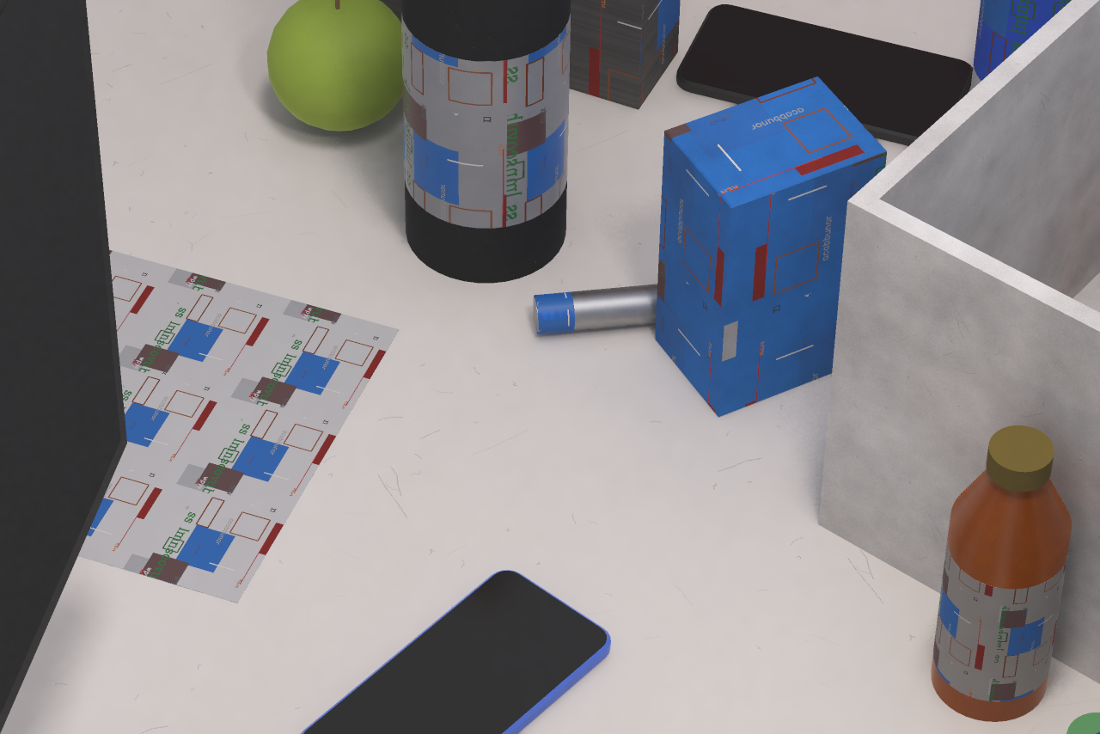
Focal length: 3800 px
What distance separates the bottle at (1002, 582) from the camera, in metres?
1.76 m.
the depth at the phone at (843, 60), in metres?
2.17 m.
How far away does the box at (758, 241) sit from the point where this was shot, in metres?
1.90 m.
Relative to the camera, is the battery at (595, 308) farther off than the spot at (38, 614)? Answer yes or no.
Yes.
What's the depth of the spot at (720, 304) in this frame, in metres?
1.93 m.
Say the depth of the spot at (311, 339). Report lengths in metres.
2.02 m.
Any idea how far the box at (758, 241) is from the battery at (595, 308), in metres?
0.14 m.
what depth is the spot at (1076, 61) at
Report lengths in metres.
1.89 m.
